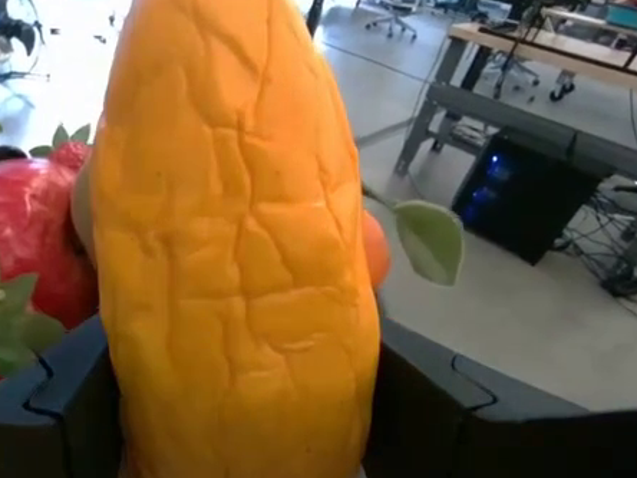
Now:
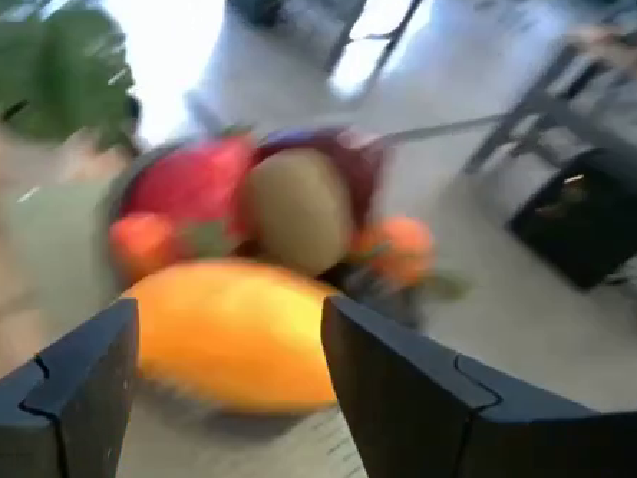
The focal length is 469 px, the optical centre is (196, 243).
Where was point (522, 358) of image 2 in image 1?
[501, 342]
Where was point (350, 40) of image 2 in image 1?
hidden
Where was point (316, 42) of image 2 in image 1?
hidden
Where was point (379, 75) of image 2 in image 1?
hidden
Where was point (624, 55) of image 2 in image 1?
[503, 41]
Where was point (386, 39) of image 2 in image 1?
hidden
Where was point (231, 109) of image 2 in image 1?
hidden
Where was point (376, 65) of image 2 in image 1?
hidden
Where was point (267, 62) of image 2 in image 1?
hidden
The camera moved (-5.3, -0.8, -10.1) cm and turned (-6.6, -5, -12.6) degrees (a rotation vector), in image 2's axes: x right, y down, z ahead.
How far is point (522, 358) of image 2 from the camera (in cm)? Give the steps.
In image 1: (501, 342)
Lens distortion: small
With the camera's turn undone = (501, 342) rotated by (6.6, 5, 12.6) degrees = (529, 362)
Disparity in x = 529 - 522 = 7 px, too small to triangulate
Estimated depth: about 185.1 cm
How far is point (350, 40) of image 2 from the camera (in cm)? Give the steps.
In image 1: hidden, so can't triangulate
Estimated depth: about 336.6 cm
